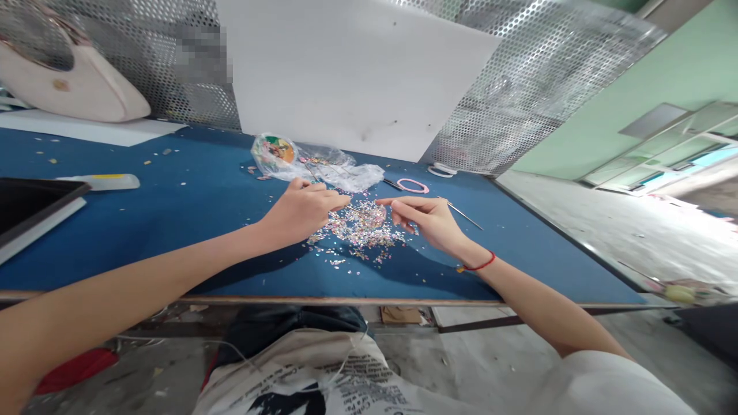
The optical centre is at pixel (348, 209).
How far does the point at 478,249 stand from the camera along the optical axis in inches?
9.63

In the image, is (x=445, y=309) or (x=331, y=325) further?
(x=445, y=309)

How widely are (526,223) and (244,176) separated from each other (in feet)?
2.349

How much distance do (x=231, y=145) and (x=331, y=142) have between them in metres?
0.312

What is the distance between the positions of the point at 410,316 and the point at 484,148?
1.132 m

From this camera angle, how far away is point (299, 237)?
0.699ft

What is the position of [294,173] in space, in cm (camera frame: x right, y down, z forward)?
(-12.6, -11.1, 42.7)

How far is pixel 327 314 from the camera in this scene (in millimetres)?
420

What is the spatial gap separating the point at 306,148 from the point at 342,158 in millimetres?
119

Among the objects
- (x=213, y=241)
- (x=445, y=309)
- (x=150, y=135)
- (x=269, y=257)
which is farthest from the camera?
(x=445, y=309)

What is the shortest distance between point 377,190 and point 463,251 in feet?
0.867

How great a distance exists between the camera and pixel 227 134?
1.836 ft

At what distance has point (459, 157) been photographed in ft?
2.288

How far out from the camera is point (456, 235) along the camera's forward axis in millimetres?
240

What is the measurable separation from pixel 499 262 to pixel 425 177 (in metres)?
0.416

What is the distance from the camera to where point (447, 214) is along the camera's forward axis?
0.250m

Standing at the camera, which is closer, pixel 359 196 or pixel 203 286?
pixel 203 286

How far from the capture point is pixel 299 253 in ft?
0.851

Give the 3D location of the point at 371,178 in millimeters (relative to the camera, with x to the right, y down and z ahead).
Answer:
(56, -101, 442)

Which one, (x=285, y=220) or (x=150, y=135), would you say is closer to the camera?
(x=285, y=220)

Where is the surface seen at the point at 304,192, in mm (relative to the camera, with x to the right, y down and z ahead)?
(-53, -26, 219)

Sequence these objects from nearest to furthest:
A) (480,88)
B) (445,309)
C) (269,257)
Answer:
(269,257) → (480,88) → (445,309)

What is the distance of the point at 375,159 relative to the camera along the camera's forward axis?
656 mm
